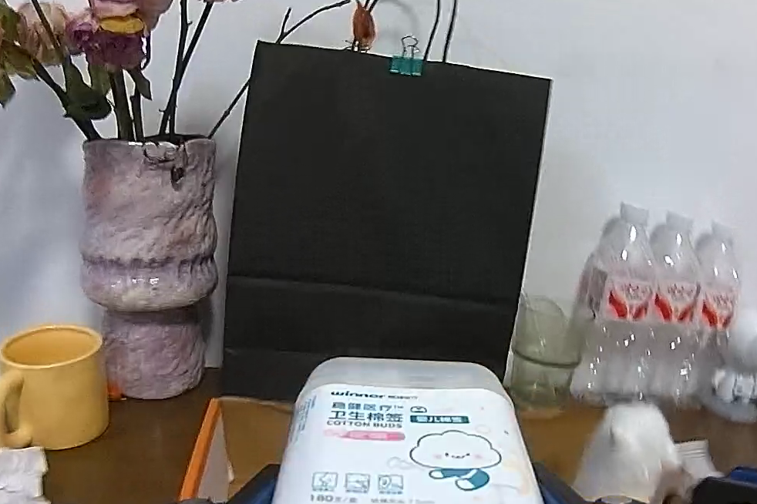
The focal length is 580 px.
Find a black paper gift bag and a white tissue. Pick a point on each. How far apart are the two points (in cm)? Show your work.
Black paper gift bag: pixel (386, 195), depth ≈ 47.7 cm
White tissue: pixel (5, 480), depth ≈ 33.5 cm
Difference across the image ≈ 35.4 cm
Depth difference = 47.7 - 33.5 = 14.2 cm
Distance = √(difference across the image² + depth difference²) = √(35.4² + 14.2²) = 38.1 cm
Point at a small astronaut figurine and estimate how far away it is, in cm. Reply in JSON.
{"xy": [750, 348], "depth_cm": 61.4}
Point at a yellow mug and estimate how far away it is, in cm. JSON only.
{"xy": [48, 394], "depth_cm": 39.2}
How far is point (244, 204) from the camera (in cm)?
46.1
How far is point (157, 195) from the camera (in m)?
0.44
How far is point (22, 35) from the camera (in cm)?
36.5
